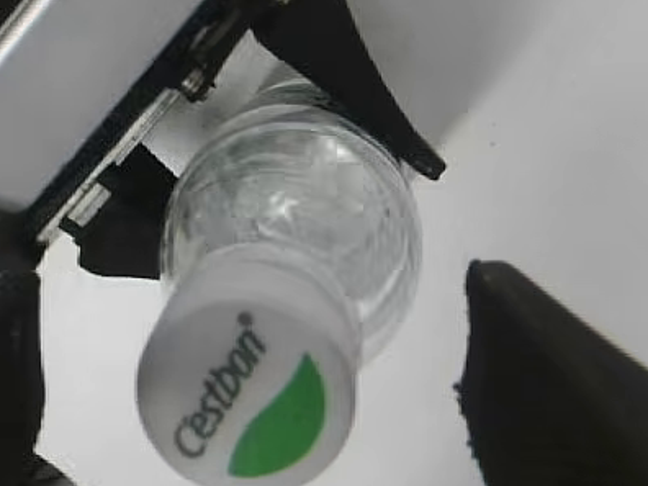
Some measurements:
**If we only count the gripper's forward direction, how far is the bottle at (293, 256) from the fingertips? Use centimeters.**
0.8 centimeters.

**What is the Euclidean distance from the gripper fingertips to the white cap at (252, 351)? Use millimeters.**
11 millimeters.

